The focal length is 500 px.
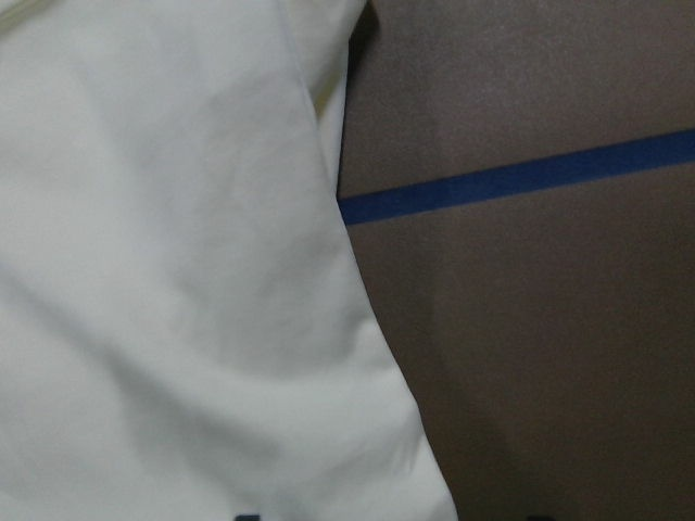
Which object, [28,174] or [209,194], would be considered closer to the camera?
[209,194]

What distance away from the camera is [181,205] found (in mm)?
180

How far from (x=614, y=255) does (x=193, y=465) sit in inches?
6.20

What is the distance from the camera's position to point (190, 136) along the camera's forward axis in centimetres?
18.0

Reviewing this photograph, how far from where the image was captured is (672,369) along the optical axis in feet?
0.501

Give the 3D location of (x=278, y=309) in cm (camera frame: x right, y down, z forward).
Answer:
(-2.4, 1.7, 17.2)

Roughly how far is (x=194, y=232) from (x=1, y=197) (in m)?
0.089

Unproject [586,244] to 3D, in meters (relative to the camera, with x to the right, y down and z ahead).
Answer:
(0.075, -0.004, 0.159)

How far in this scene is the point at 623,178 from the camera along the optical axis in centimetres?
15.8

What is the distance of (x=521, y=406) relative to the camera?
0.161m

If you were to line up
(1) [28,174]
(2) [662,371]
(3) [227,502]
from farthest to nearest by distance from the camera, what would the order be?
(1) [28,174], (3) [227,502], (2) [662,371]

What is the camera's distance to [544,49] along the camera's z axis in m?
0.165

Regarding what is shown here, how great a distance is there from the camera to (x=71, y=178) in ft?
0.640

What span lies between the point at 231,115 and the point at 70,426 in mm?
129

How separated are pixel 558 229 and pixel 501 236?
0.70 inches

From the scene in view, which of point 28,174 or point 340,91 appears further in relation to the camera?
point 28,174

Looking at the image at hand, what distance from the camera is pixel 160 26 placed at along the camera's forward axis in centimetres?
18.4

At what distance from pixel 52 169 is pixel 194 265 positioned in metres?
0.075

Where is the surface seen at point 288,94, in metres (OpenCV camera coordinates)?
(-0.021, -0.057, 0.174)

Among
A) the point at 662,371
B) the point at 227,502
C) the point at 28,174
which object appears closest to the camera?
the point at 662,371

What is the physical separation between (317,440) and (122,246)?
0.326ft

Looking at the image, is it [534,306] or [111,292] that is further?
[111,292]

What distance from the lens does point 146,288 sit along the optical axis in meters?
0.181
